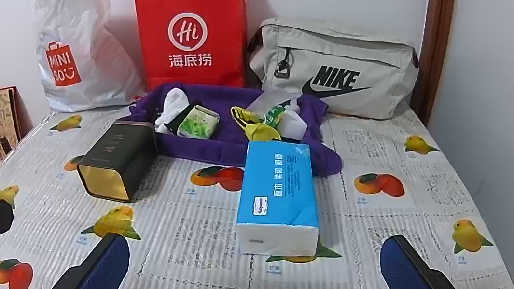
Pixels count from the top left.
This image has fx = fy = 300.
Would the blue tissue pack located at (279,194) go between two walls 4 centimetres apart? no
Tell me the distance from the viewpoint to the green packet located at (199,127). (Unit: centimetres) 50.2
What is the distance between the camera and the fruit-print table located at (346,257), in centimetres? 32.5
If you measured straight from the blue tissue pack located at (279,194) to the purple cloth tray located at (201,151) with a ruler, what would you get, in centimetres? 18.1
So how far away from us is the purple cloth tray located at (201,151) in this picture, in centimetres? 46.5
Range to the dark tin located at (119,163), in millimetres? 369
